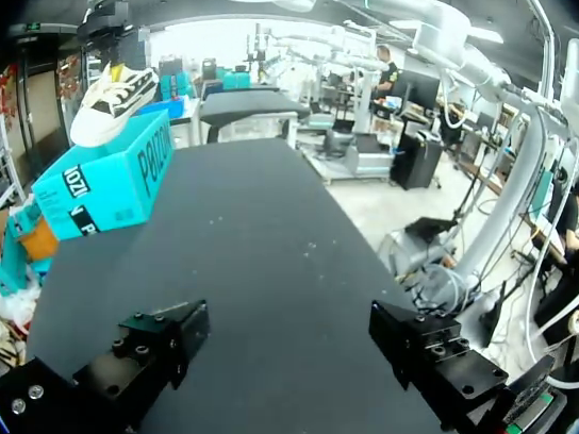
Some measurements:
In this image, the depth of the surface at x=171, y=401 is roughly 0.162 metres.
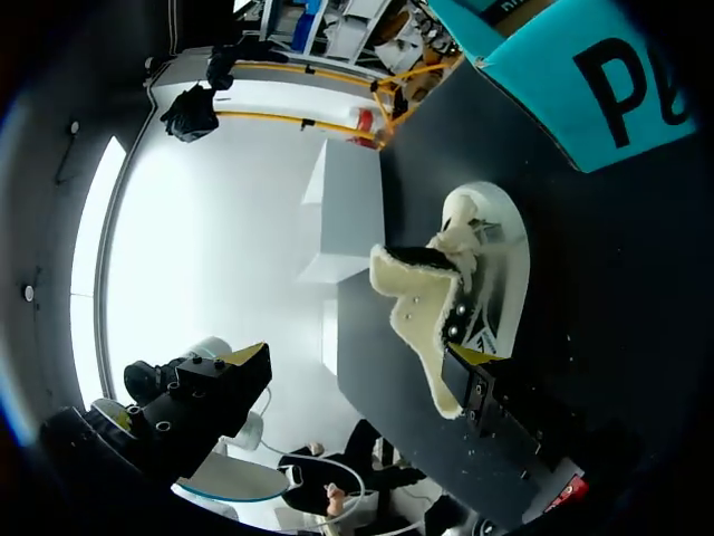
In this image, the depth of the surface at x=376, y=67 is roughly 1.759 metres.
